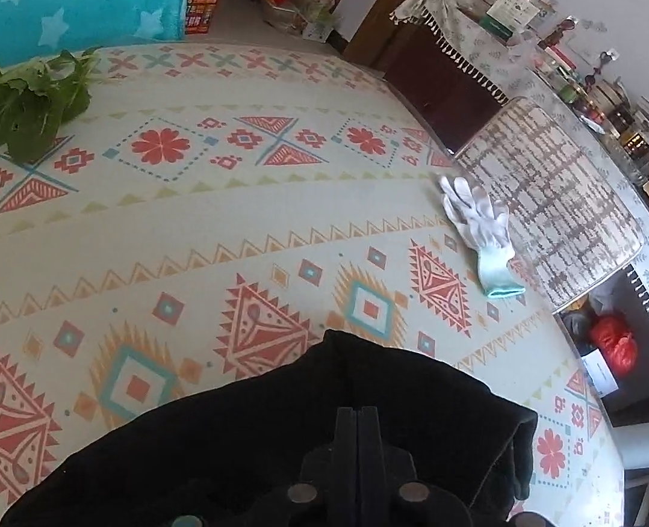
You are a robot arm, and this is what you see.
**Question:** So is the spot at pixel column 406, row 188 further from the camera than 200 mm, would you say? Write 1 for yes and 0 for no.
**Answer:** 1

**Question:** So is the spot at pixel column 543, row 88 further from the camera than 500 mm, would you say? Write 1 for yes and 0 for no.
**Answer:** 1

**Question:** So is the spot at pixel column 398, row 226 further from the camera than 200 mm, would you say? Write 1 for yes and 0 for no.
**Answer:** 1

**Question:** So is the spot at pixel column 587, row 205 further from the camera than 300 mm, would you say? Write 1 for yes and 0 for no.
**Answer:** 1

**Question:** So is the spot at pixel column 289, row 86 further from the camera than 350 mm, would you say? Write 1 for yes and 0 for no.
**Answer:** 1

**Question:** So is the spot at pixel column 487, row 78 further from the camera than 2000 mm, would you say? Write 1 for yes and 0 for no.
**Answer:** 0

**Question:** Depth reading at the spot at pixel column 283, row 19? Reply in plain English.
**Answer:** Estimated at 2553 mm.

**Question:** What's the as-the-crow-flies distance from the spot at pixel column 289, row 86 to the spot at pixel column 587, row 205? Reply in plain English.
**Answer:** My estimate is 603 mm.

